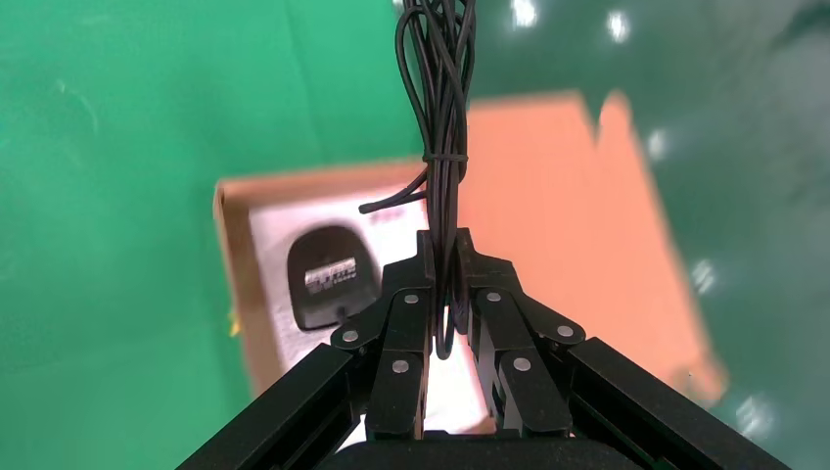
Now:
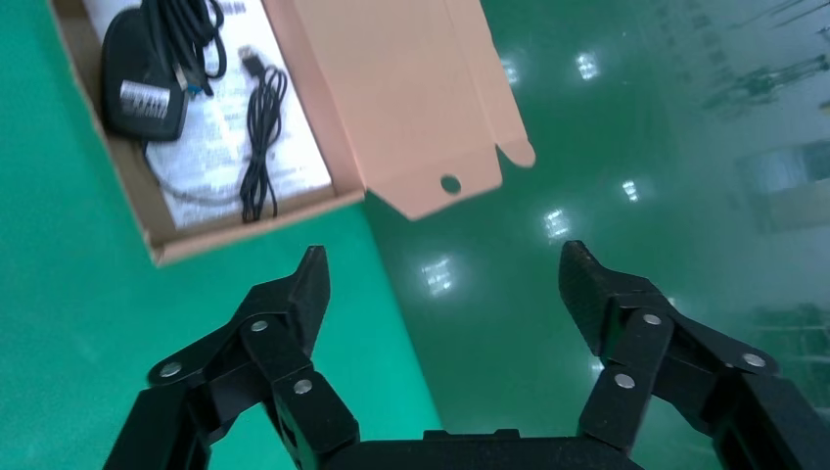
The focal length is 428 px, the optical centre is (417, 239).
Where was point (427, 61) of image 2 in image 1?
[579, 257]
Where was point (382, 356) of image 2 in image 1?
out of view
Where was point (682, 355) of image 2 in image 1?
on the gripper
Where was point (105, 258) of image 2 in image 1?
out of view
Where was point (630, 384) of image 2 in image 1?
on the gripper
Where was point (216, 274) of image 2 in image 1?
out of view
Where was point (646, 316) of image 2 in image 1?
on the gripper
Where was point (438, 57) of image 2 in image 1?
[590, 250]
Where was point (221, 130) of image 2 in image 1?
hidden
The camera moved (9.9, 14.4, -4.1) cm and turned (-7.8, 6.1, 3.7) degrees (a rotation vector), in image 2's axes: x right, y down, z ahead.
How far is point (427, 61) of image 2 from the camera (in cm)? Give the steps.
Match in image 1: (579, 257)
Lens distortion: small
Corrected for the turn = (579, 257) rotated by (7.8, -6.1, -3.7) degrees = (528, 190)
Shift in y = 190 - 61 = 129 px
Pixels from centre = 190 - 239 = -49 px
Depth = (focal length × move down - pixels from centre × move ahead) / shift = (428 × 14.4 - (-49) × (-4.1)) / 129 = (6163.2 - 200.9) / 129 = 5962.3 / 129 = 46.2 cm
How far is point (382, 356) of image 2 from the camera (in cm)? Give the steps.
Match in image 1: out of view, so can't triangulate
Depth ≈ 42.5 cm
